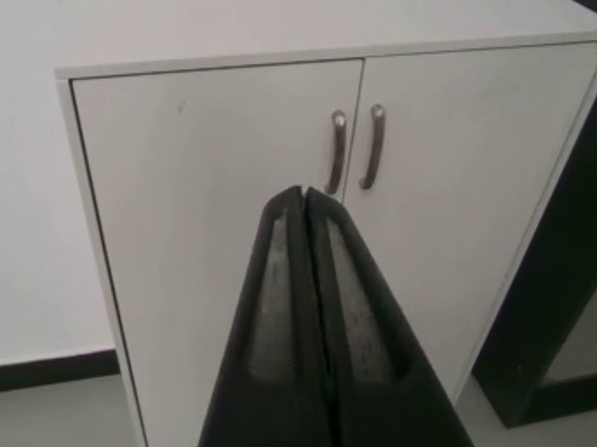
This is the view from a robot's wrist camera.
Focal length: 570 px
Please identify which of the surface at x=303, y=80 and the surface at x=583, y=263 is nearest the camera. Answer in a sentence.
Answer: The surface at x=303, y=80 is closest.
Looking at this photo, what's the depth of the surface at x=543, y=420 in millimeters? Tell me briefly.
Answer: Looks like 1289 mm.
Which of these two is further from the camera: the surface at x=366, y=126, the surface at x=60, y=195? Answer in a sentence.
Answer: The surface at x=60, y=195 sits farther back.
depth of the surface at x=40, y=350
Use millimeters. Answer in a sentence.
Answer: It's 1091 mm away.
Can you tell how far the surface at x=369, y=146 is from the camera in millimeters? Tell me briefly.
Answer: Maybe 640 mm.
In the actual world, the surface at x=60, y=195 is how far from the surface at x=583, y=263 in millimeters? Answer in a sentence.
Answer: It comes to 892 mm.
